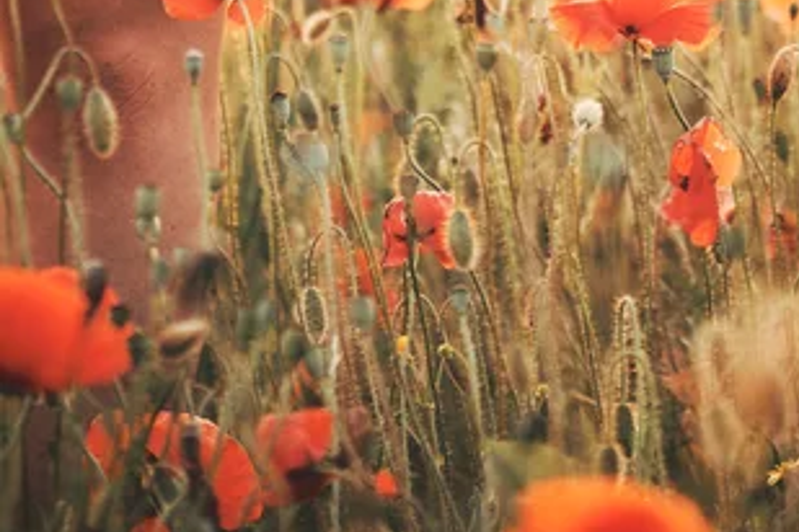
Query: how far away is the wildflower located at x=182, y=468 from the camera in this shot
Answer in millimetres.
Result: 893mm.
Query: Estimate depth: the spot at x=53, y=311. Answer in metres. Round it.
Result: 0.81m.
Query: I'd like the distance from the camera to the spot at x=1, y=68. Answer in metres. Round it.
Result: 1.06m.
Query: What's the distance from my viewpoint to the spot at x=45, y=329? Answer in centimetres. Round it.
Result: 81cm.
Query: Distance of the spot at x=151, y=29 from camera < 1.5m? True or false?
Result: True.
